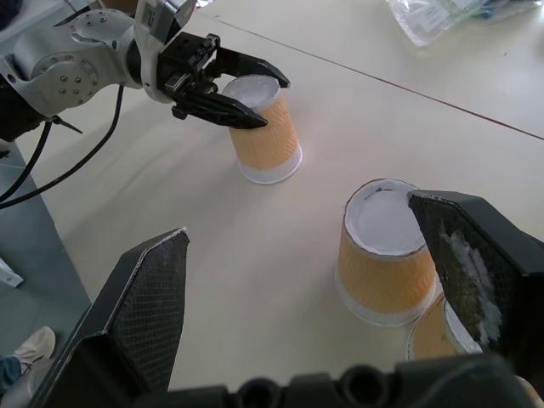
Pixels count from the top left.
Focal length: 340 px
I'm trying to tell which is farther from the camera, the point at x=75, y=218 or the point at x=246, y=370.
point at x=75, y=218
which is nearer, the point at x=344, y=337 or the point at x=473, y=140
point at x=344, y=337
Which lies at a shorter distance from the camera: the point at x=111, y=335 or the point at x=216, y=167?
point at x=111, y=335
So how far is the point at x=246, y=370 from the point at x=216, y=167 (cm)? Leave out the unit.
21.1
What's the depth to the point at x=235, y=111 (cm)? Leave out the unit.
27.5
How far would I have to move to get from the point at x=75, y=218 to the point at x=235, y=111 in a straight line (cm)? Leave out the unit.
22.0
